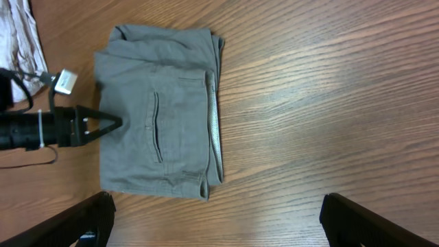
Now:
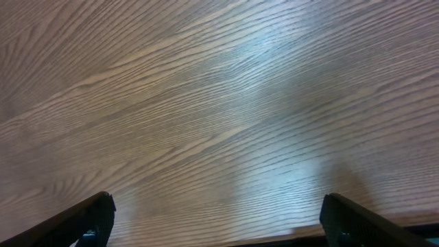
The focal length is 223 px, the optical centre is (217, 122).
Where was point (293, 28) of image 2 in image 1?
[327, 82]
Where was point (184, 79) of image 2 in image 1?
[222, 114]
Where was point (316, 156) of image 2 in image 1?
hidden
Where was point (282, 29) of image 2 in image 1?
[317, 81]
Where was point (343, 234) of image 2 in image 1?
on the gripper
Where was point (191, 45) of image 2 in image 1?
[233, 86]
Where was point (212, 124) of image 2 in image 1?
[242, 158]
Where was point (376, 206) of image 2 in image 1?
out of view
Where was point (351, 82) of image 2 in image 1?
[380, 137]
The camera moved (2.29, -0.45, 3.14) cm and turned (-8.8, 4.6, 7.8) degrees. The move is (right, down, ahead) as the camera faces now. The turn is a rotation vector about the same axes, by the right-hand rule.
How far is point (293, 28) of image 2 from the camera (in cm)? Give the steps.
Same point in image 1: (327, 82)
Lens distortion: small
With the camera's turn undone = (327, 82) rotated by (8.8, -4.6, -7.8) degrees = (301, 34)
Shift in x = 301 − 293 = 8 px, too small to triangulate
Depth by eye ≈ 28.2 cm
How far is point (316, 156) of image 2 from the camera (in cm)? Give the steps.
Same point in image 1: hidden, so can't triangulate
Depth by eye ≈ 31.7 cm
